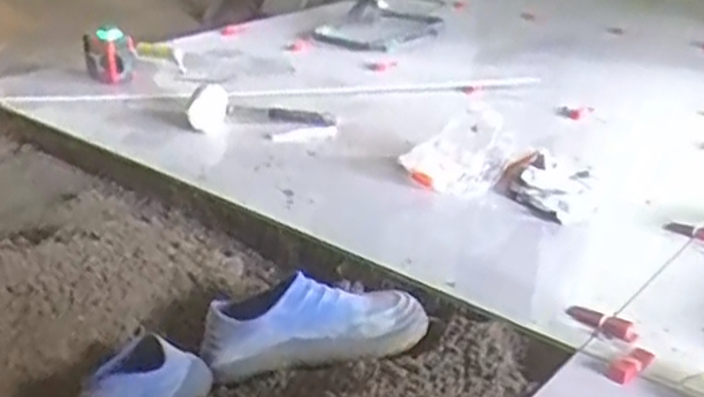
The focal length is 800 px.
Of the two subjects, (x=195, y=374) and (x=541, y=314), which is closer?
(x=195, y=374)

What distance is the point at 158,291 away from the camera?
101.2cm

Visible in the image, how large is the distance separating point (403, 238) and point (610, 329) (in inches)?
21.82

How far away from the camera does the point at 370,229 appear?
1.460m

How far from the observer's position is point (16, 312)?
35.35 inches

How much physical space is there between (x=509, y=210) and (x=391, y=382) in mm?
499

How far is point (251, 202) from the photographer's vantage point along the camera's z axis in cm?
156.0

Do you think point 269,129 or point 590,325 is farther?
point 269,129

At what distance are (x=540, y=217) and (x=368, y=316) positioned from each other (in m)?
0.444

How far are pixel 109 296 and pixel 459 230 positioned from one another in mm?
616

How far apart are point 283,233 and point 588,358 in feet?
1.488

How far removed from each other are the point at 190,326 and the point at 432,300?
315mm

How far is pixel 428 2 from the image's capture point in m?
2.074

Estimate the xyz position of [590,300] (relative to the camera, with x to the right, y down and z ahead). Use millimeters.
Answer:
(417, 179, 1386)

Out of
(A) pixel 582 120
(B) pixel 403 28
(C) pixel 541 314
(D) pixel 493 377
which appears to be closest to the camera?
(D) pixel 493 377

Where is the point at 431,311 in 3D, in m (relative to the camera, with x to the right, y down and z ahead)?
(0.099, 0.141, 0.992)

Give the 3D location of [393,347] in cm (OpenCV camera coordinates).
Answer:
(4.8, 17.2, 91.7)

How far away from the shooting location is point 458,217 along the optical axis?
132.6 cm

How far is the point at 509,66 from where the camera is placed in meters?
2.015

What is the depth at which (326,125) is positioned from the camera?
1.493 meters

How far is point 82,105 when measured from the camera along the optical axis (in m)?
1.725

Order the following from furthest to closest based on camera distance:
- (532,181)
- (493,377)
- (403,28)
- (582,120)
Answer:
(403,28) → (582,120) → (532,181) → (493,377)

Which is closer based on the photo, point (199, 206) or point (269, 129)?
point (199, 206)
